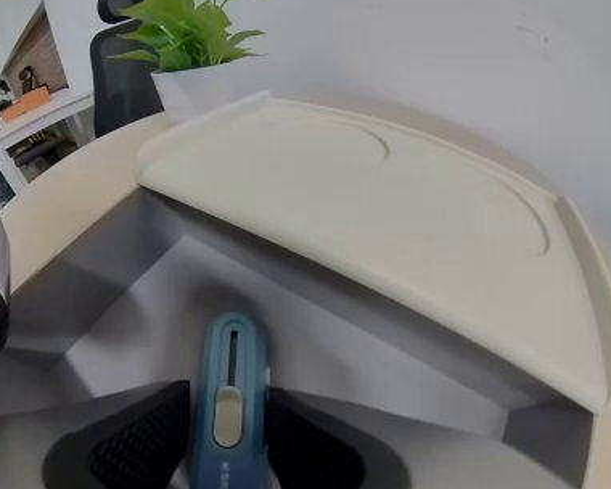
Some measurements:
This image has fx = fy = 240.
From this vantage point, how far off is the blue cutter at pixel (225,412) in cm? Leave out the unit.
8.6
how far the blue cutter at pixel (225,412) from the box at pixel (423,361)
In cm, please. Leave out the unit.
11.9
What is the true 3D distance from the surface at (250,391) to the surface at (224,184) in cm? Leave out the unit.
10.3
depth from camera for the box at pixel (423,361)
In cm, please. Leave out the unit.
14.1
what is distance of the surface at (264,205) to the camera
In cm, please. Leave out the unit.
11.6
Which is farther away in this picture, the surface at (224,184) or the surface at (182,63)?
surface at (182,63)
